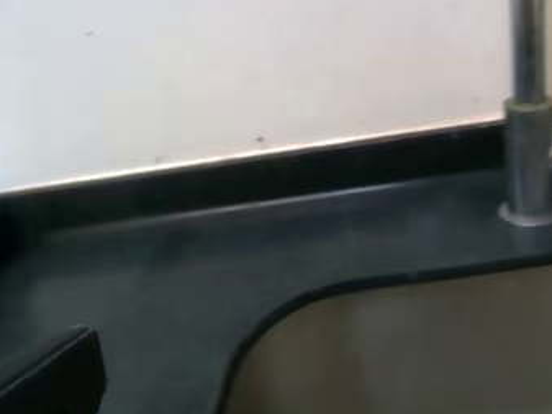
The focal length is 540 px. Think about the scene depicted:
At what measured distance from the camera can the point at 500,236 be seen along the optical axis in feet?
1.235

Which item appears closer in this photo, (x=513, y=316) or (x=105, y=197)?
(x=513, y=316)

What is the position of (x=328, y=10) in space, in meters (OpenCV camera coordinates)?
(0.043, -0.162, 0.433)

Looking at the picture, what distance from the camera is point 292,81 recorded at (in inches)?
18.29

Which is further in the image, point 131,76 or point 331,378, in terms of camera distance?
point 131,76

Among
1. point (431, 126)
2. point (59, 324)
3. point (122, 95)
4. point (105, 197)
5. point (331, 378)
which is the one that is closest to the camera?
point (331, 378)

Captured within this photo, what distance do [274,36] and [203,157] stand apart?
131 mm

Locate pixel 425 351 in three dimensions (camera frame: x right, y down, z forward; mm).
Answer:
(111, 107, 392)

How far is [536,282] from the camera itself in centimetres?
35.5

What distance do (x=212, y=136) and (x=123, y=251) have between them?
12.6 centimetres

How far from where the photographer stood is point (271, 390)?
1.188 feet

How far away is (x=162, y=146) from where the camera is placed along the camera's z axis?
0.511 m

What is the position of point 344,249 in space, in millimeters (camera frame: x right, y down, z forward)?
(54, 33, 412)

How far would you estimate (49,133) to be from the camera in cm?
52.1

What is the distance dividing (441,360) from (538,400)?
8.7 cm

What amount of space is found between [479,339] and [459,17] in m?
0.258

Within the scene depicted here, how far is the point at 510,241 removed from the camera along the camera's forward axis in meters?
0.368

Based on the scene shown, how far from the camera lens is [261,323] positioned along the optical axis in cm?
36.5

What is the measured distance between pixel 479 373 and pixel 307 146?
9.42 inches

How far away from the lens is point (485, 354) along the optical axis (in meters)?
0.386

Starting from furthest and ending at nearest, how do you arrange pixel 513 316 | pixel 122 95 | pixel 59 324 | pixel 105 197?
pixel 105 197 > pixel 122 95 > pixel 59 324 > pixel 513 316

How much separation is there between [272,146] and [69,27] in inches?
7.68
